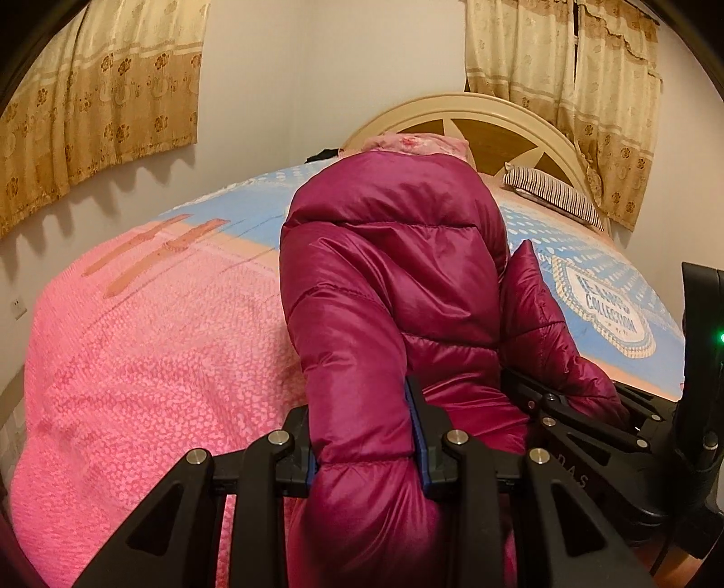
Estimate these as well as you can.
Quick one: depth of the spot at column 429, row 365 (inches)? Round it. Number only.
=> 5
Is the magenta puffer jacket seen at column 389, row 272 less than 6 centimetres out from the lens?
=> No
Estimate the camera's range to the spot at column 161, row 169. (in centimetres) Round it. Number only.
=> 100
